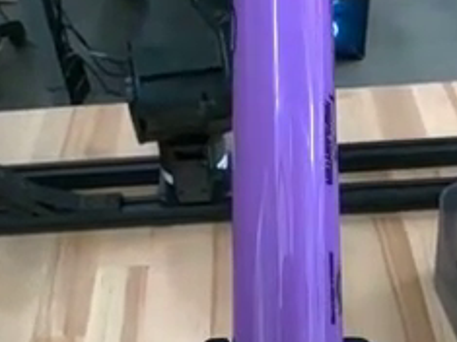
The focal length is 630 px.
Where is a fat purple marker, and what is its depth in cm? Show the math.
Position in the image: (286, 195)
Opposite edges: (233, 189), (336, 187)
Size in pixels = sqrt((336 - 233)**2 + (189 - 187)**2) = 103 px
Actual size ~ 1.6 cm
Distance = focal length * actual size / size in pixels = 630 * 1.6 / 103 = 9.8 cm
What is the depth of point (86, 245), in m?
0.553
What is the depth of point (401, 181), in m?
0.555
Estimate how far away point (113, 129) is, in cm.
65.8
